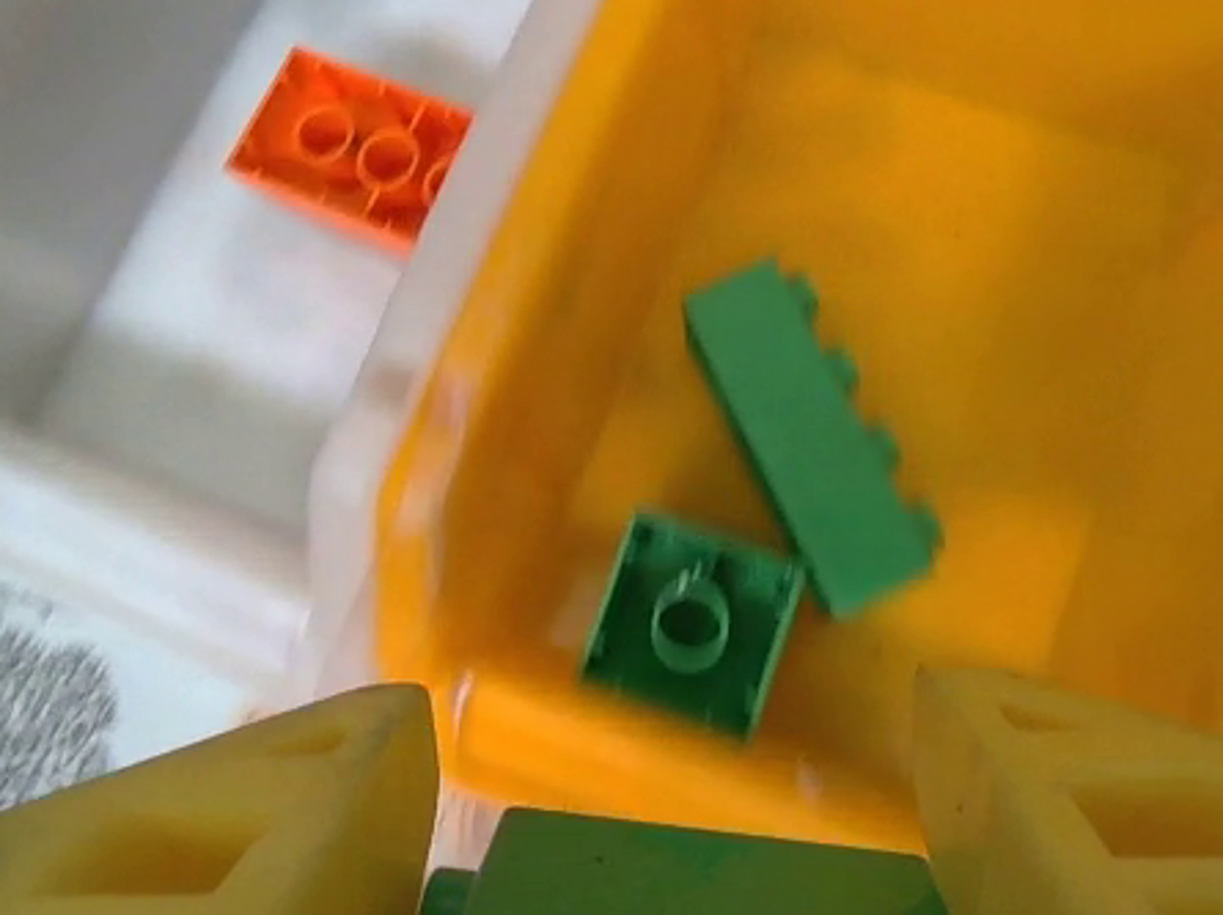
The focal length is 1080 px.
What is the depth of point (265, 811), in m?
0.07
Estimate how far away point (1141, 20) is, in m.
0.19
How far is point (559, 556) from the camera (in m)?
0.22
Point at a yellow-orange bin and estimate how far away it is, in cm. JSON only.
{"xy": [1067, 97], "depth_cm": 22.4}
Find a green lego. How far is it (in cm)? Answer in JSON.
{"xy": [573, 894], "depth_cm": 8.3}
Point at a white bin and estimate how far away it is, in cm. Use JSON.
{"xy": [67, 358], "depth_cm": 24.0}
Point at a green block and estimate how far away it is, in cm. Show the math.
Location: (693, 619)
Opposite edges: (608, 593), (779, 652)
Apparent span = √((779 − 608)² + (652 − 593)²) = 181 px
Physical span ≈ 3.1 cm
Distance from the camera = focal length × physical span / apparent span = 1080 × 3.1 / 181 = 18.5 cm
